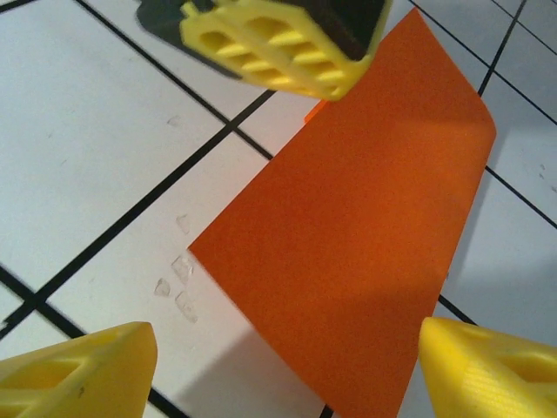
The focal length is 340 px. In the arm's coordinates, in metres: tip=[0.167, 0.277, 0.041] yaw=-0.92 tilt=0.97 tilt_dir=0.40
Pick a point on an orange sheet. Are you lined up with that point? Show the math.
Orange sheet: at (332, 252)
Going straight down, the gripper lands at: (253, 350)
Error right in the image ≈ 0.029 m
Error up in the image ≈ 0.037 m
Image right, in the arm's axes = (cos(yaw), sin(yaw)) = (cos(-0.92), sin(-0.92)) = (0.606, -0.796)
Image up, in the arm's axes = (-sin(yaw), cos(yaw)) = (0.796, 0.606)
Move = error right × image right + error up × image up = 0.029 × (0.606, -0.796) + 0.037 × (0.796, 0.606) = (0.047, -0.001) m
New position = tip + move = (0.167, 0.277) + (0.047, -0.001) = (0.214, 0.276) m
Distance to move = √(0.047² + (-0.001)²) = 0.047 m
Lined up (within 0.02 m)? 0.047 ≥ 0.02, so no
